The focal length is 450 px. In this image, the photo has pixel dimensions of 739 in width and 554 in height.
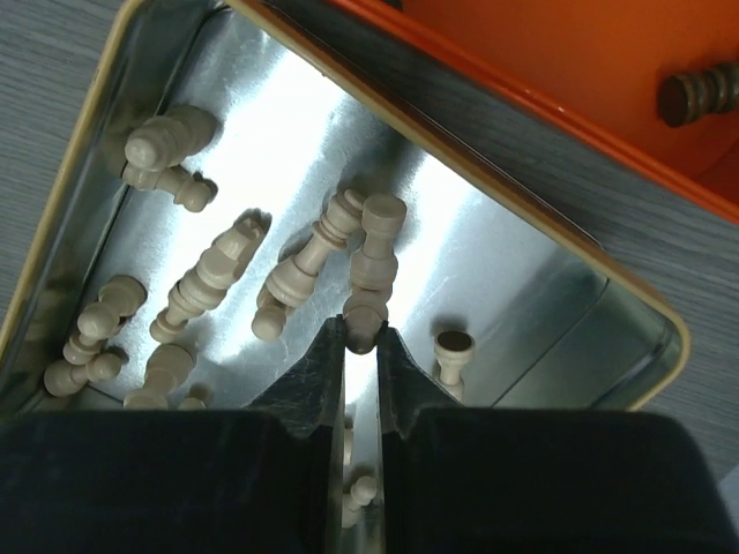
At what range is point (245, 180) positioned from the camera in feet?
0.547

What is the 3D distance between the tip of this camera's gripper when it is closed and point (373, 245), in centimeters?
2.9

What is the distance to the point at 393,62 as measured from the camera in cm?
15.3

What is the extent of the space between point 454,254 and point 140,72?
0.398 ft

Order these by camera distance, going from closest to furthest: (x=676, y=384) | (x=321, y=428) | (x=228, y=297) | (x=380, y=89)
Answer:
(x=321, y=428)
(x=380, y=89)
(x=228, y=297)
(x=676, y=384)

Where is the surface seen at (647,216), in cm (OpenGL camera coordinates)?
(11.0, 2.4, -17.8)

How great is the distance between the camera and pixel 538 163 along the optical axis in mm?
168

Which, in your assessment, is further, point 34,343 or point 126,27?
point 34,343

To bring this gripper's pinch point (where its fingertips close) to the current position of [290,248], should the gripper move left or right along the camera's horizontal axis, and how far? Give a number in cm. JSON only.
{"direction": "left", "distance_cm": 2.9}

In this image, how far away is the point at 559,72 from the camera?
15.3 cm

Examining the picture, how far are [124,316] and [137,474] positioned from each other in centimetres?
17.9

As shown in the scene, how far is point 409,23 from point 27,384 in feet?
0.624

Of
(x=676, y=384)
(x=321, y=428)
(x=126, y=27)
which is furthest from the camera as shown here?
(x=676, y=384)

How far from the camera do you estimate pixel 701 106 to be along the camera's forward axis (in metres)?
0.143

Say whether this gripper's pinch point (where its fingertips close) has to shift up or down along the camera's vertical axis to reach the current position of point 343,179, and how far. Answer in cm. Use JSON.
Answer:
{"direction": "up", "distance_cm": 5.4}

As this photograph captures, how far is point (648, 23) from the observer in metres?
0.146

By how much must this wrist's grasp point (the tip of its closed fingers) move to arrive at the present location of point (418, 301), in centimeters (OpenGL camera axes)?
(2.3, 0.7, -4.0)

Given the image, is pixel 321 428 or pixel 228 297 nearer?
pixel 321 428

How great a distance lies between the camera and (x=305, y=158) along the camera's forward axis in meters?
0.163

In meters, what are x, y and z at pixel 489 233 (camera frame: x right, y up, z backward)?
(0.046, 0.017, -0.176)

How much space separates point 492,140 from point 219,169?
0.100m

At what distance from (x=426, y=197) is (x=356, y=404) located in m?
0.104

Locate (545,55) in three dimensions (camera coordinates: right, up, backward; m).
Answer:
(0.058, 0.074, -0.150)

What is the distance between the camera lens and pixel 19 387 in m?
0.169

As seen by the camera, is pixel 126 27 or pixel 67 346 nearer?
pixel 126 27

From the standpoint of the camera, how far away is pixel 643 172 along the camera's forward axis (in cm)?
11.8
